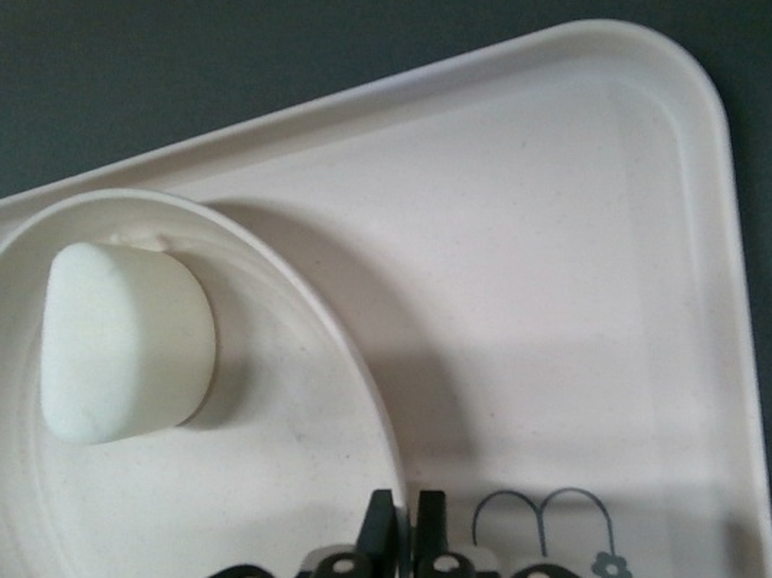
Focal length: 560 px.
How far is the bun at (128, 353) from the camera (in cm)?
16.7
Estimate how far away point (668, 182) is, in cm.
14.0
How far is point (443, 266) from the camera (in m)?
0.16
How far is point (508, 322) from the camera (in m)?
0.16
